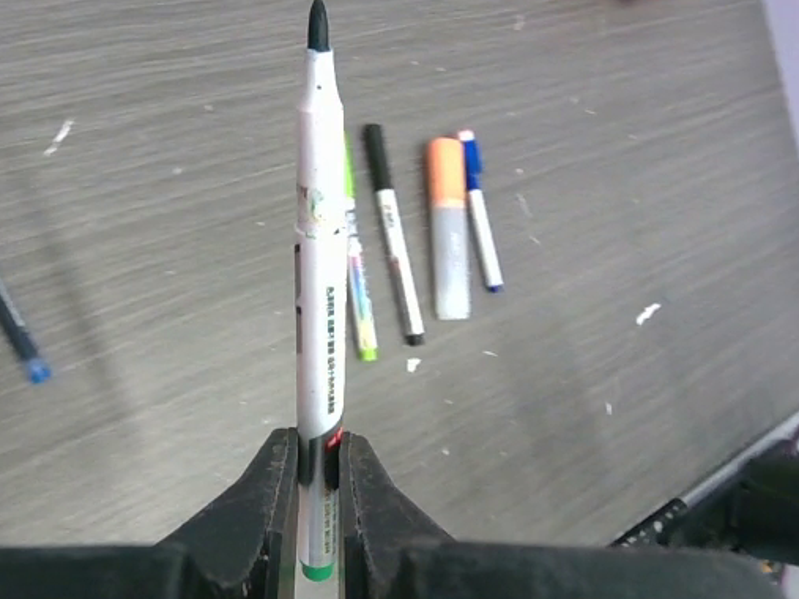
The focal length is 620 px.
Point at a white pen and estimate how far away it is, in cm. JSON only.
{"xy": [323, 243], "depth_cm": 11.2}
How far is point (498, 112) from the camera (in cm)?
44.0
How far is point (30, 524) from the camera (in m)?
0.299
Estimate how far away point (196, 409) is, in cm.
33.7
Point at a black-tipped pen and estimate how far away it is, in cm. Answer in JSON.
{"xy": [319, 19], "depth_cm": 9.8}
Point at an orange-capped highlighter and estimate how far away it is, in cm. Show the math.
Position in the image: (445, 161)
Opposite edges: (444, 137), (453, 318)
Span in the image = √((453 − 444)² + (318 − 137)²) = 181 px
Real span ≈ 11.6 cm
Distance from the camera = focal length × real span ÷ span in the image = 620 × 11.6 ÷ 181 = 39.7 cm
